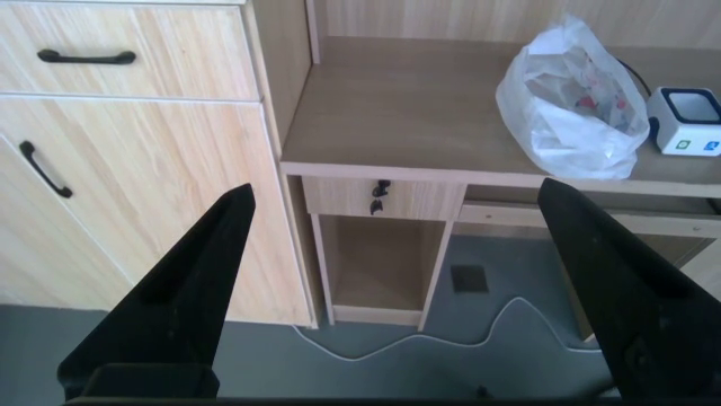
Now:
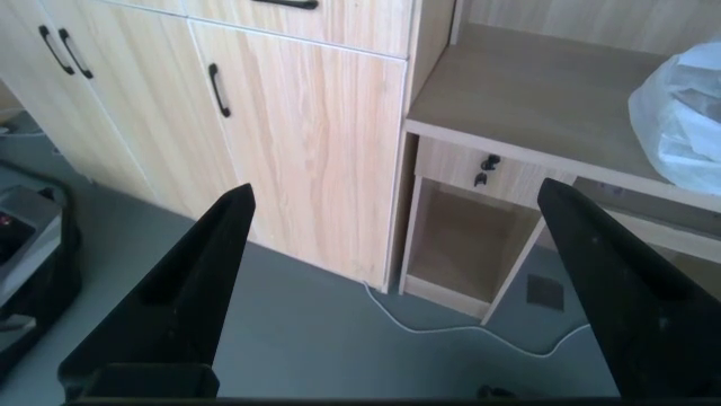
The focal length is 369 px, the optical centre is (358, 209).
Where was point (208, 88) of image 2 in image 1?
[32, 170]
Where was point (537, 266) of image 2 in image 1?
[455, 257]
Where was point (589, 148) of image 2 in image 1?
[472, 153]
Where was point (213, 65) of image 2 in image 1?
[26, 144]
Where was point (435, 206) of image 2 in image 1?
[346, 224]
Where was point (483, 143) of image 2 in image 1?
[369, 171]
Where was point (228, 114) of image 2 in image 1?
[69, 194]
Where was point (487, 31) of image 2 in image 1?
[349, 42]
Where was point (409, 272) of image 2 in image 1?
[334, 303]
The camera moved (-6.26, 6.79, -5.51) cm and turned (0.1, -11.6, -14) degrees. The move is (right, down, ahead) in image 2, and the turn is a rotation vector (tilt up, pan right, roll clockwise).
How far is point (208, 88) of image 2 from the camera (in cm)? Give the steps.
Same point in image 1: (32, 170)
Lens distortion: small
Corrected for the turn = (32, 170) rotated by (-0.1, 11.6, 14) degrees = (161, 117)
Parallax in x = 161 − 208 = -47 px
Pixels from centre = 161 − 358 = -197 px
Depth = (focal length × move right − pixels from centre × move ahead) ÷ parallax = (369 × (-6.26) − (-197) × (-5.51)) ÷ (-47) = (-2309.94 − 1085.47) ÷ (-47) = -3395.41 ÷ (-47) = 72.2 cm
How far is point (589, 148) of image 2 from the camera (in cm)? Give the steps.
Same point in image 1: (472, 153)
Lens distortion: small
Corrected for the turn = (472, 153) rotated by (-0.1, 11.6, 14) degrees = (571, 190)
Parallax in y = 190 − 148 = 42 px
Pixels from centre = 190 − 209 = -19 px
Depth = (focal length × move down − pixels from centre × move ahead) ÷ parallax = (369 × 6.79 − (-19) × (-5.51)) ÷ 42 = (2505.51 − 104.69) ÷ 42 = 2400.82 ÷ 42 = 57.2 cm
